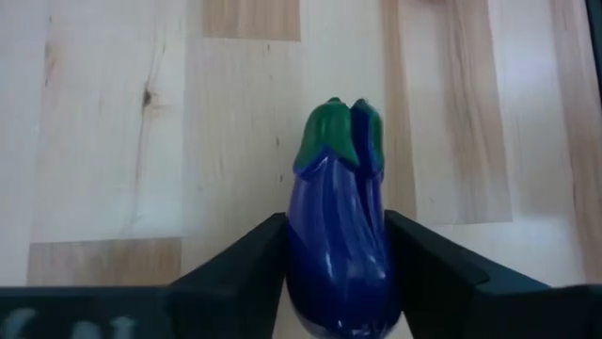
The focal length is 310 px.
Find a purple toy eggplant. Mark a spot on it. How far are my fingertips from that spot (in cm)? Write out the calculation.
Where the fingertips would meet: pixel (332, 225), depth: about 11.0 cm
Purple toy eggplant: pixel (340, 271), depth: about 7.8 cm
Ahead = object depth - fingertip depth = 7.8 - 11.0 = -3.2 cm
Right of the fingertips: about -0.1 cm
Down from the fingertips: about 0.6 cm
Total distance = sqrt(ahead^2 + right^2 + down^2) = sqrt((-3.2)^2 + (-0.1)^2 + 0.6^2) = 3.3 cm
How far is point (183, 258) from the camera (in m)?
0.101
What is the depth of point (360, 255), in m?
0.078
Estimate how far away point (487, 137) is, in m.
0.124
